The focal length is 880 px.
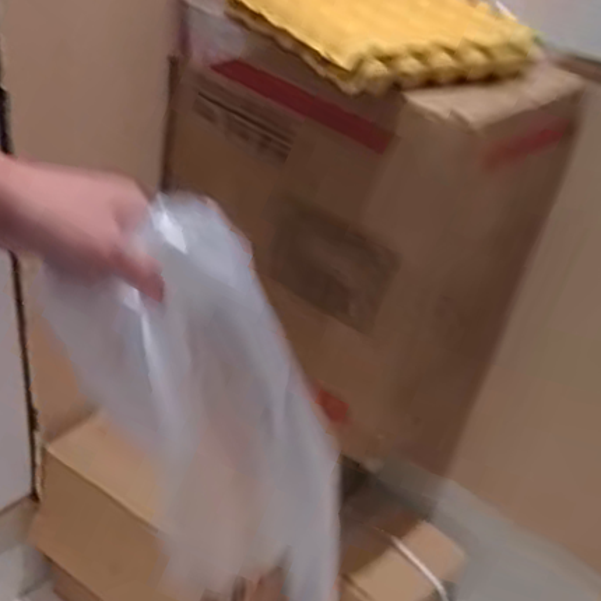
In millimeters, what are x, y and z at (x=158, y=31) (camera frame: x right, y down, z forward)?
(-213, -393, 1342)

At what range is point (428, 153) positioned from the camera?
113.3cm

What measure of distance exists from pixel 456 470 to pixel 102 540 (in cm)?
63.0

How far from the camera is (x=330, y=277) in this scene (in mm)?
1237

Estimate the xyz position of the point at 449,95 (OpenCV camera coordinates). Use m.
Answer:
(0.168, -0.233, 1.083)

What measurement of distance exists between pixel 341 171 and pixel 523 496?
0.71 m

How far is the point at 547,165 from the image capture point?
117.0 cm

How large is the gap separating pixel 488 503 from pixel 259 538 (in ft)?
3.34

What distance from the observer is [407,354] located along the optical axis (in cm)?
144.7

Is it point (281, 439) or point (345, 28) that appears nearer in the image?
point (281, 439)

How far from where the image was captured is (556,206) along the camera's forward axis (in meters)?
1.22

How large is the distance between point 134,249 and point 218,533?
0.23m

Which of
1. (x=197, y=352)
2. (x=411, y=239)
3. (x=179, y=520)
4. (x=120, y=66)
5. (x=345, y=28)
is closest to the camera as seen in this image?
(x=197, y=352)

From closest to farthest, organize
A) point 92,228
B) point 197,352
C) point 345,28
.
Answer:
point 92,228 < point 197,352 < point 345,28

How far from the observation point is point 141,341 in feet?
1.75

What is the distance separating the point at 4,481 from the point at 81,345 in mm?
959

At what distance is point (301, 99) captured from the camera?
1147mm

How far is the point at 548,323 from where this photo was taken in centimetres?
139.3

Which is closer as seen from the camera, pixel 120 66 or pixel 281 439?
pixel 281 439

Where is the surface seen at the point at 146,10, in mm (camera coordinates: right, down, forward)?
(-234, -430, 1361)

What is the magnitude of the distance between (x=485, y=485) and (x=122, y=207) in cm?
118.5

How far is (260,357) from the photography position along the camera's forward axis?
55.6 centimetres

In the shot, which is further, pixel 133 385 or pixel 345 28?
pixel 345 28
